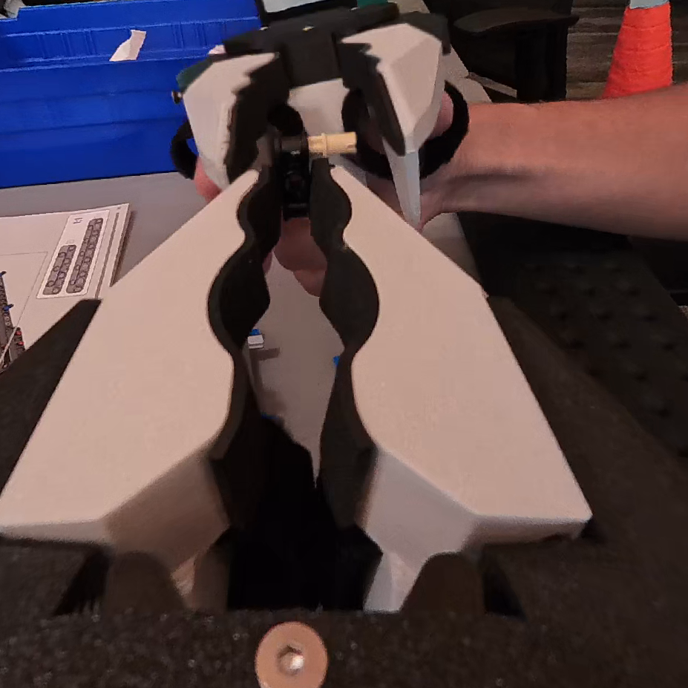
what is distance of the spot at pixel <634, 182> to the camera
a) 20.8 inches b) 12.7 inches c) 7.7 inches d) 4.7 inches
=> b) 12.7 inches
If you measured straight from the spot at pixel <338, 233> to the spot at pixel <634, 182> with a ruler, what would you get?
a) 10.6 inches b) 18.4 inches c) 54.8 inches d) 31.7 inches
=> a) 10.6 inches
The spot at pixel <133, 381> is how far from the camera?
a) 1.6 inches b) 3.2 inches
=> b) 3.2 inches
How far off is the spot at pixel <438, 476> from whoever took this picture?
a) 0.4 inches b) 1.4 inches c) 0.7 inches d) 2.9 inches
=> d) 2.9 inches
the depth at the spot at pixel <338, 233>?
a) 2.6 inches b) 7.5 inches c) 1.5 inches d) 4.4 inches
=> d) 4.4 inches
I'd like to know which is nearer the camera: the spot at pixel <510, 283> or the spot at pixel <436, 531>.
a) the spot at pixel <510, 283> b) the spot at pixel <436, 531>
=> b) the spot at pixel <436, 531>
Looking at this photo, what's the depth of the spot at pixel <326, 211>?
a) 4.8 inches b) 8.2 inches
=> a) 4.8 inches
